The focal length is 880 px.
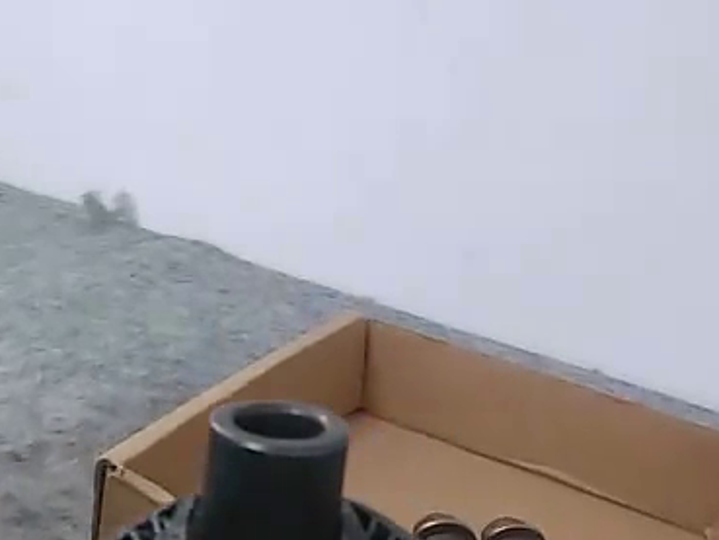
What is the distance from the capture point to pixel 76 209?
511mm

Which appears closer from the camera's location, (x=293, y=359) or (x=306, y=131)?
(x=293, y=359)

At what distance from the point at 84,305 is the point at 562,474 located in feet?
0.709

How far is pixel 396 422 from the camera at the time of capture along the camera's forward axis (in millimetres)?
350

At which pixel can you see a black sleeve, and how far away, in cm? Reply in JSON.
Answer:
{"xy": [269, 535], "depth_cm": 10.2}

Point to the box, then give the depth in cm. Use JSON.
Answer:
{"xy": [651, 457], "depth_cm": 31.4}

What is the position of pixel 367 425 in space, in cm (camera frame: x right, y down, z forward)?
(0.3, 6.2, 34.6)

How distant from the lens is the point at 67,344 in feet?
1.144

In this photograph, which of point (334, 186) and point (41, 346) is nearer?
point (41, 346)

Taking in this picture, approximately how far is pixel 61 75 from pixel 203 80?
0.095 metres

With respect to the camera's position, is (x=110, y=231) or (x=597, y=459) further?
(x=110, y=231)

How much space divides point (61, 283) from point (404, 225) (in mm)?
172

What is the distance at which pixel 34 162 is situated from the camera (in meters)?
0.532

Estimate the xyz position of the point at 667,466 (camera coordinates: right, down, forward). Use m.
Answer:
(0.109, 0.070, 0.312)

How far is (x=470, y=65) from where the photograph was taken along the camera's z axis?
16.58 inches

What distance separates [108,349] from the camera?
1.152ft

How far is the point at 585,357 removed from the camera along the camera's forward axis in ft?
1.427

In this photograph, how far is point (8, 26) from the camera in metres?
0.513

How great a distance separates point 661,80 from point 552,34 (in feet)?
0.169
